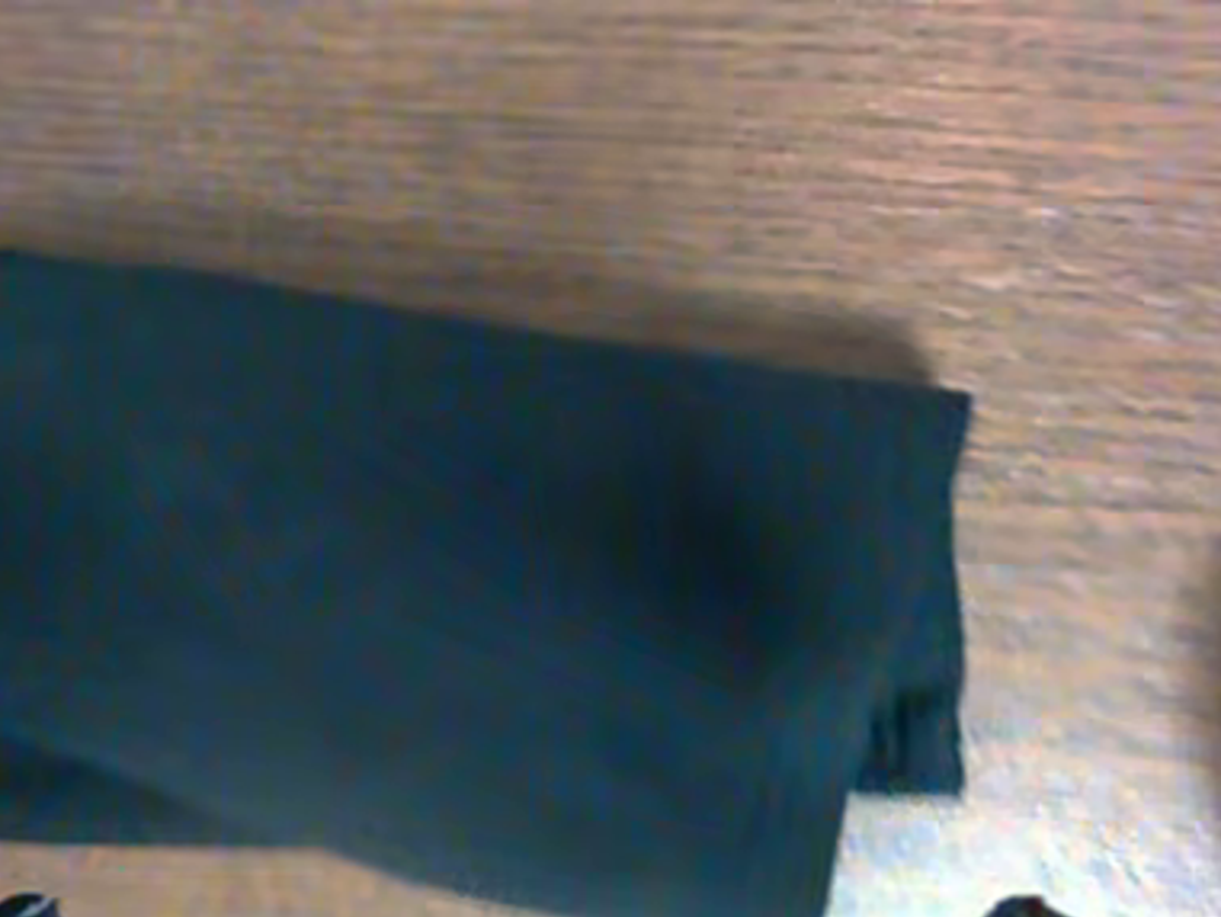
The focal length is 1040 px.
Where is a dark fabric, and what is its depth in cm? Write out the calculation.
Location: (453, 597)
Edge pixels: (191, 840), (256, 285)
Apparent size = sqrt((256 - 191)^2 + (840 - 285)^2) = 559 px
Actual size ≈ 7.9 cm
Distance = focal length * actual size / apparent size = 1040 * 7.9 / 559 = 14.7 cm
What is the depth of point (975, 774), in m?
0.14
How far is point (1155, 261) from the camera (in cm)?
13.3
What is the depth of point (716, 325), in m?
0.14
